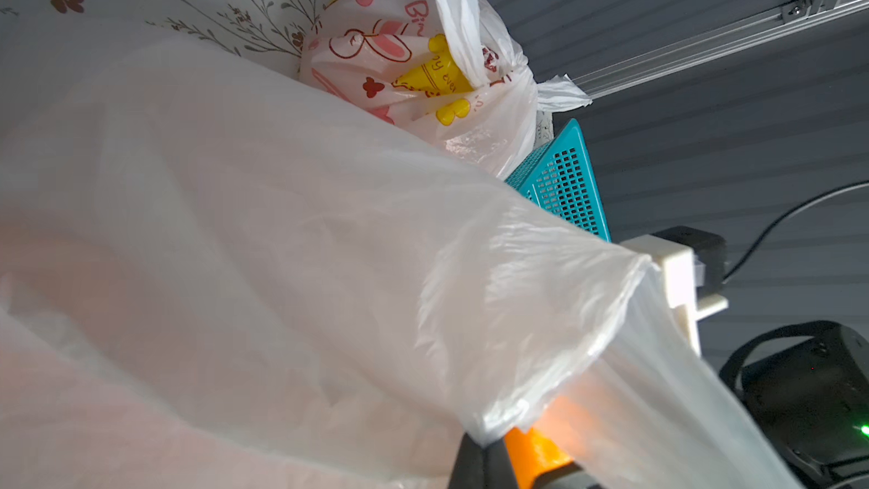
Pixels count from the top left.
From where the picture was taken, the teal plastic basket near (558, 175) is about 0.647 m away.
